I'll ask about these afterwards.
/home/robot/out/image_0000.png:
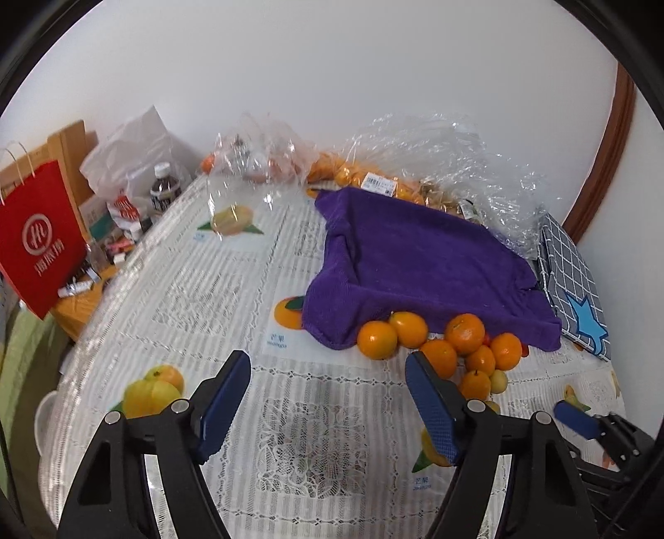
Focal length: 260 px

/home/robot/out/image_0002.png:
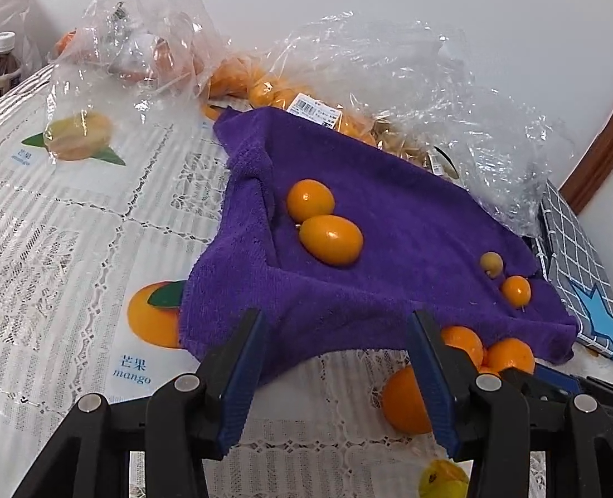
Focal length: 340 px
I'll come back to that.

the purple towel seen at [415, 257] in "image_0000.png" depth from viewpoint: 331 millimeters
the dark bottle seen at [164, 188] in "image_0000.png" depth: 350 millimeters
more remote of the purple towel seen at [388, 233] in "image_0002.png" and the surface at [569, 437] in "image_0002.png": the purple towel seen at [388, 233] in "image_0002.png"
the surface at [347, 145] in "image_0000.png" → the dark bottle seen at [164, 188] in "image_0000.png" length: 340 millimeters
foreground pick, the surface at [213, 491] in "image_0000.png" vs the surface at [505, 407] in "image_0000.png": the surface at [213, 491] in "image_0000.png"
